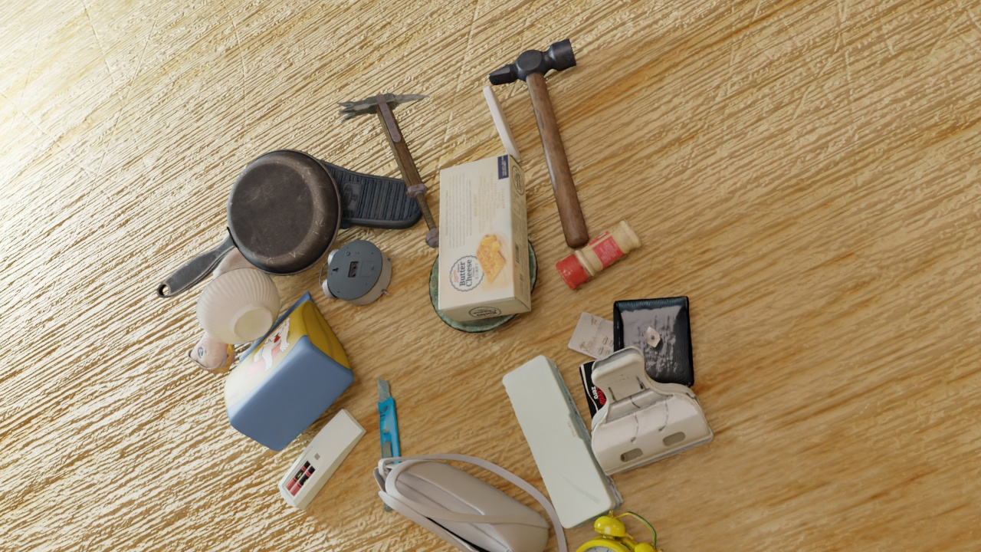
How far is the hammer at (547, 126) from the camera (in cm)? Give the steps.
Edges: (503, 65), (588, 242)
Actual size across the line of sight ~ 27.3 cm
Size in pixels = sqrt((588 - 503)**2 + (242 - 65)**2) = 196 px
Focal length ~ 700 px
Distance from the camera = focal length * actual size / size in pixels = 700 * 27.3 / 196 = 97.5 cm
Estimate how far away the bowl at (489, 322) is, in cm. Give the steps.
Edges: (428, 279), (537, 279)
Actual size across the line of sight ~ 14.7 cm
Size in pixels = 537 - 428 = 109 px
Distance from the camera = focal length * actual size / size in pixels = 700 * 14.7 / 109 = 94.4 cm
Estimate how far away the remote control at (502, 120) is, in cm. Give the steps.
Edges: (486, 86), (515, 160)
Actual size across the line of sight ~ 11.6 cm
Size in pixels = sqrt((515 - 486)**2 + (160 - 86)**2) = 79 px
Distance from the camera = focal length * actual size / size in pixels = 700 * 11.6 / 79 = 102.8 cm
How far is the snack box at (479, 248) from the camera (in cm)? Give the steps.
Edges: (477, 160), (486, 318)
Actual size across the line of sight ~ 20.6 cm
Size in pixels = sqrt((486 - 477)**2 + (318 - 160)**2) = 158 px
Distance from the camera = focal length * actual size / size in pixels = 700 * 20.6 / 158 = 91.3 cm
